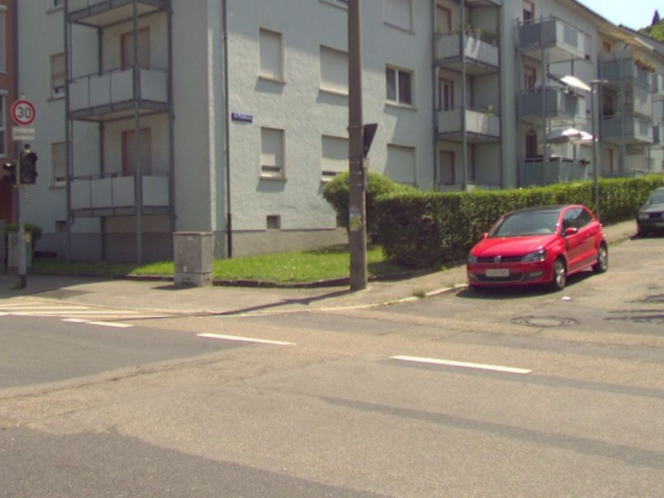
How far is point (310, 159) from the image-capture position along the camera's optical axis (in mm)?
23689

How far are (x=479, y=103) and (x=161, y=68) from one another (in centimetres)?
1569

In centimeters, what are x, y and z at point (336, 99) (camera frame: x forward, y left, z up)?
(2478, -12, 461)

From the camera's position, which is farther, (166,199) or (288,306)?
(166,199)

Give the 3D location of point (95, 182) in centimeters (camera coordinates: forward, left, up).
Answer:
(2276, 711, 193)

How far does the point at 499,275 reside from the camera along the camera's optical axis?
1425 cm

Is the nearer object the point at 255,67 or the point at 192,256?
the point at 192,256

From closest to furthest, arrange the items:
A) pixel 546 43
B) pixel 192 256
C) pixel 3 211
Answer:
1. pixel 192 256
2. pixel 3 211
3. pixel 546 43

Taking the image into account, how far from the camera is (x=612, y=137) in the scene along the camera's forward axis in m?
40.9

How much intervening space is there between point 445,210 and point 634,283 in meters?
4.07

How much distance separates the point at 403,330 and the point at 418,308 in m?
2.20

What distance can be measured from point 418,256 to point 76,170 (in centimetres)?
1202

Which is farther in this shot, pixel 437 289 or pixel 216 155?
pixel 216 155

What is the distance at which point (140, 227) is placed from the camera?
21.8 meters

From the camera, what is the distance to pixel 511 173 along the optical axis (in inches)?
1268

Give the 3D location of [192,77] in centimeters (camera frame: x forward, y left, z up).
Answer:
(2029, 371, 443)

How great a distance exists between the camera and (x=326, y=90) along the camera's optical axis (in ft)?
80.4

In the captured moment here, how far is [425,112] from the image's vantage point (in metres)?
29.5

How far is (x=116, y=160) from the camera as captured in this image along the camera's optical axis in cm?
2221

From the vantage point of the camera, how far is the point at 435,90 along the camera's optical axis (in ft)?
98.1

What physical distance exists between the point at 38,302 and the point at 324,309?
6.44m

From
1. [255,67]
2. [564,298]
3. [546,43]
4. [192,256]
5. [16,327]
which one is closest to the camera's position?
[16,327]

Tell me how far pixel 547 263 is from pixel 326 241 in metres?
11.0
